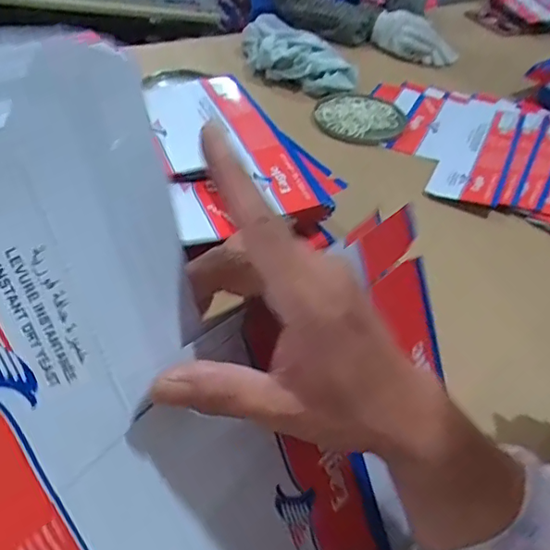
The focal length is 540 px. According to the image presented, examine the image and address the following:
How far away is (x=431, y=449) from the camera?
23.9cm

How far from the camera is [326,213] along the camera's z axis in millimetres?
663

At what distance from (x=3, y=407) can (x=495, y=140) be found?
996 mm

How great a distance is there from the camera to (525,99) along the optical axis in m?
1.07

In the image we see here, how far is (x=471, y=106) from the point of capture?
1.07 metres

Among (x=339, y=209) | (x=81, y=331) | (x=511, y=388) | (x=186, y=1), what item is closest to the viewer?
(x=81, y=331)

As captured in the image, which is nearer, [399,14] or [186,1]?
[399,14]

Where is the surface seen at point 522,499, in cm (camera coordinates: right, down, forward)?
(12.7, 11.5, 27.5)

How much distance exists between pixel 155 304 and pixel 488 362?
0.74m

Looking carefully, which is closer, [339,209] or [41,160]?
[41,160]

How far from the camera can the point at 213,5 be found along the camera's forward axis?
227.7cm

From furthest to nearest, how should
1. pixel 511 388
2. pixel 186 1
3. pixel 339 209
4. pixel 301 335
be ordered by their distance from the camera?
pixel 186 1, pixel 339 209, pixel 511 388, pixel 301 335

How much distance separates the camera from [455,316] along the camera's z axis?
845mm

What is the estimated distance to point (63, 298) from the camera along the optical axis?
0.17m

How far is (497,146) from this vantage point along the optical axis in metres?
0.97

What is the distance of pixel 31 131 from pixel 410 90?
1.05m

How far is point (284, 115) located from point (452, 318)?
1.609ft

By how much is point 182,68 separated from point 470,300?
2.275 ft

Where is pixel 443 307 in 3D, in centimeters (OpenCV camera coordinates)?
(26.9, 5.2, 85.6)

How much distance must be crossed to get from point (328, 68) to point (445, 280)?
18.77 inches

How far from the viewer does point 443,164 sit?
88.6cm

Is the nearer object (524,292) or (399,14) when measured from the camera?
(524,292)

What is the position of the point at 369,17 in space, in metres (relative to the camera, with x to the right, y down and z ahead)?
(0.217, -0.590, 1.229)
